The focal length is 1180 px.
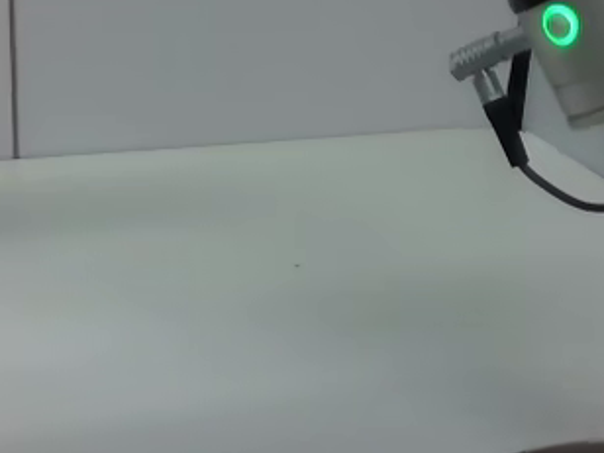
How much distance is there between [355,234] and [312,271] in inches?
2.52

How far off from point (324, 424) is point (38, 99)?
373mm

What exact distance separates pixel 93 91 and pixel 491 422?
0.40 meters

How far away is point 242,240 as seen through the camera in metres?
0.75

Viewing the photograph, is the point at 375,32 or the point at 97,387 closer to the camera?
the point at 97,387

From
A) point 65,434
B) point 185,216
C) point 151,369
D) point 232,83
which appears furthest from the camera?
point 232,83

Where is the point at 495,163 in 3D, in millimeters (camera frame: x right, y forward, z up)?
(148, 912, 48)

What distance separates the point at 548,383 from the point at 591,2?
0.30 m

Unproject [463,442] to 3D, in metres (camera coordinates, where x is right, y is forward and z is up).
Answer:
(0.076, 0.566, -0.102)

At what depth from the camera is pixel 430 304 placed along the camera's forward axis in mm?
690

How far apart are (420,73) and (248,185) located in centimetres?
19.2

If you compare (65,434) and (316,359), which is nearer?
(65,434)

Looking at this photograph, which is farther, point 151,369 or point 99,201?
point 99,201

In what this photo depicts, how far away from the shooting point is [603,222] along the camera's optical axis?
0.82m

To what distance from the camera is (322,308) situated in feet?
2.21

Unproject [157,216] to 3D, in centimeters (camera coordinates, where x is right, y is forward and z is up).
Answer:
(-9.4, 77.2, 0.6)

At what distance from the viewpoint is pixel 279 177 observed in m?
0.85

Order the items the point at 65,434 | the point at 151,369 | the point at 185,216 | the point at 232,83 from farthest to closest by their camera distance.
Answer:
the point at 232,83, the point at 185,216, the point at 151,369, the point at 65,434

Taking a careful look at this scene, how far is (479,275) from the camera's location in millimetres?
730

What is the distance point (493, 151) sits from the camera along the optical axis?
0.93 meters

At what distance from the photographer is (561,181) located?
0.89 meters

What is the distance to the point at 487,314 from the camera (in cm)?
68.5

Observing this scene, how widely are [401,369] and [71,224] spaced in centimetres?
24.8
